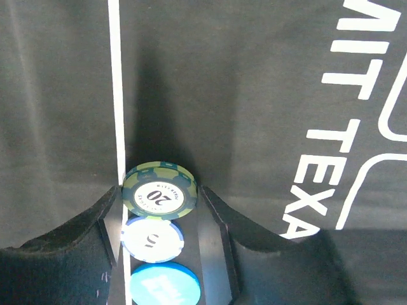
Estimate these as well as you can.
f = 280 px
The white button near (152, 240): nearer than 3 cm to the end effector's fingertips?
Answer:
No
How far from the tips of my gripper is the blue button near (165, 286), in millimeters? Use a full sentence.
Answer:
Right now, the blue button near (165, 286) is 81 mm from the gripper tips.
